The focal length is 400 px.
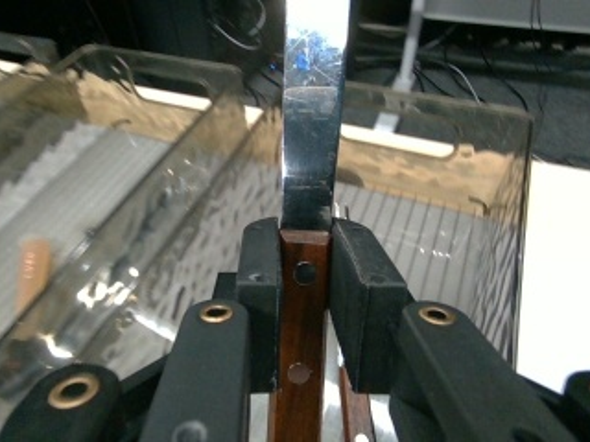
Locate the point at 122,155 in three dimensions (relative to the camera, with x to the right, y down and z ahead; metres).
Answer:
(-0.155, -0.059, 0.348)

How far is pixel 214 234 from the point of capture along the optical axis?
234 millimetres

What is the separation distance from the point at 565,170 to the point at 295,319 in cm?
32.0

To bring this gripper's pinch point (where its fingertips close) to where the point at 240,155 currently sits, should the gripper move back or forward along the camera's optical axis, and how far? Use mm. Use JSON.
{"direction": "forward", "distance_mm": 125}

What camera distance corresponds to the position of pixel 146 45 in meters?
1.36

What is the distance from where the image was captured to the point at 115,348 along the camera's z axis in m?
0.17

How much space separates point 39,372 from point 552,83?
1842mm

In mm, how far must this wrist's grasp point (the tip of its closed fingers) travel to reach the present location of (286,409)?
42

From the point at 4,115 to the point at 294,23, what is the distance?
0.32m

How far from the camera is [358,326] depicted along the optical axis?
7.4 cm

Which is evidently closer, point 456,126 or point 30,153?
point 456,126

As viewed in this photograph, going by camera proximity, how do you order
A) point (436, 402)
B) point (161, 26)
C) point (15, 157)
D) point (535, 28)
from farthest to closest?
point (535, 28) → point (161, 26) → point (15, 157) → point (436, 402)

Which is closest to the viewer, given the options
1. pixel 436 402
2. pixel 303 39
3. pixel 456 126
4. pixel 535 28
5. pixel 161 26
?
pixel 436 402

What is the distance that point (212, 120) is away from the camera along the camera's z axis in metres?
0.27

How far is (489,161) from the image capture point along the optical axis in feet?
0.90

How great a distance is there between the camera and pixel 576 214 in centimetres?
29.4

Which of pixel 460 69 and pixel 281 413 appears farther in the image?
pixel 460 69

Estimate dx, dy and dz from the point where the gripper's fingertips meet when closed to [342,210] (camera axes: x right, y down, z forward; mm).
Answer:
(34, -14, 185)

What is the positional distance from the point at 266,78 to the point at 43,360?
1.61 m

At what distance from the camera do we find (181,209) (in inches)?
10.33

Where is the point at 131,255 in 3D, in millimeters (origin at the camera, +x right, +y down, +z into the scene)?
(-95, 20, 225)

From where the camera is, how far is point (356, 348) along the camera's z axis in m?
0.07

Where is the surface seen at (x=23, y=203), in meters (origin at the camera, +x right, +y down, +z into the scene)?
(-0.223, -0.014, 0.310)

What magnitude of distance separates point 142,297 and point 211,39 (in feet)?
4.43

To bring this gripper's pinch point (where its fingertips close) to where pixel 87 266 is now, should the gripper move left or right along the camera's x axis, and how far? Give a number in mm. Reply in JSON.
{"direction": "left", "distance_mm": 104}

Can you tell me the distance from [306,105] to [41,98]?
319 mm

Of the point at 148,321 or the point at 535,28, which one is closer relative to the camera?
the point at 148,321
